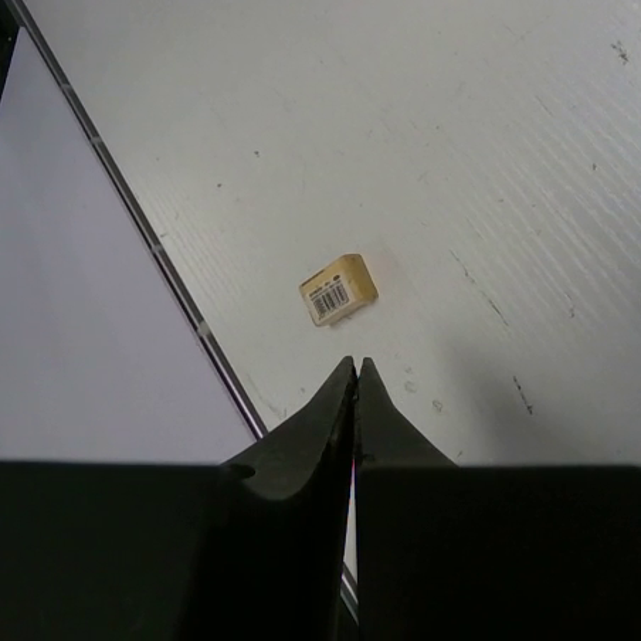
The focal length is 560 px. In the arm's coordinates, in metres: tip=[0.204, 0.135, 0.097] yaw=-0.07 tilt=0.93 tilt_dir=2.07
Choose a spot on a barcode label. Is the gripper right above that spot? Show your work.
Barcode label: pixel (328, 299)
Where the gripper would land: (494, 325)
Error right in the image ≈ -0.077 m
Error up in the image ≈ 0.005 m
Image right, in the arm's axes = (cos(yaw), sin(yaw)) = (cos(-0.07), sin(-0.07)) = (0.998, -0.070)
Image up, in the arm's axes = (-sin(yaw), cos(yaw)) = (0.070, 0.998)
Move = error right × image right + error up × image up = -0.077 × (0.998, -0.070) + 0.005 × (0.070, 0.998) = (-0.076, 0.010) m
Target = tip + move = (0.204, 0.135) + (-0.076, 0.010) = (0.128, 0.145) m
Length of the move = √((-0.076)² + 0.010²) = 0.077 m
Lined up (within 0.02 m)? 0.077 ≥ 0.02, so no
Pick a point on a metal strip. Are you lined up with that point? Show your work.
Metal strip: pixel (227, 370)
Where the gripper would land: (494, 325)
Error right in the image ≈ -0.168 m
Error up in the image ≈ -0.046 m
Image right, in the arm's axes = (cos(yaw), sin(yaw)) = (cos(-0.07), sin(-0.07)) = (0.998, -0.070)
Image up, in the arm's axes = (-sin(yaw), cos(yaw)) = (0.070, 0.998)
Move = error right × image right + error up × image up = -0.168 × (0.998, -0.070) + (-0.046) × (0.070, 0.998) = (-0.171, -0.034) m
Target = tip + move = (0.204, 0.135) + (-0.171, -0.034) = (0.033, 0.101) m
Length of the move = √((-0.171)² + (-0.034)²) = 0.174 m
Lined up (within 0.02 m)? 0.174 ≥ 0.02, so no
